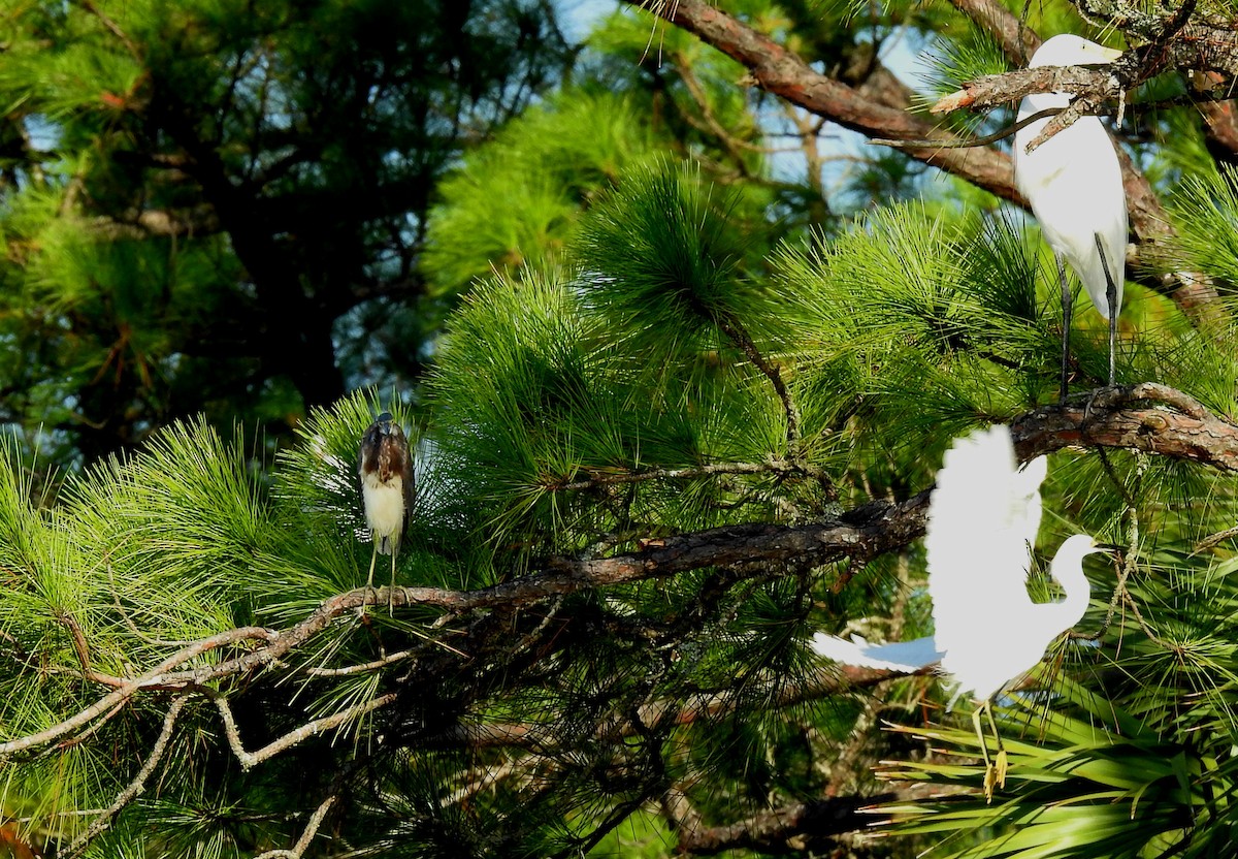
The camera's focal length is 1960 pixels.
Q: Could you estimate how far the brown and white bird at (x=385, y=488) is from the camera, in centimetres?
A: 334.0 cm
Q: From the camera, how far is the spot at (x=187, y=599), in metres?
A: 3.071 m
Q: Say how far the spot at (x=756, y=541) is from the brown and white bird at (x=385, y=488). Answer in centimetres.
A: 69.0 cm
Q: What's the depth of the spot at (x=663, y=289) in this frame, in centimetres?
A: 319.9 cm
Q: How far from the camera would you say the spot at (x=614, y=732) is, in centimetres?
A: 343.0 cm
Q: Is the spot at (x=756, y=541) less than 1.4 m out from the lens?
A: no
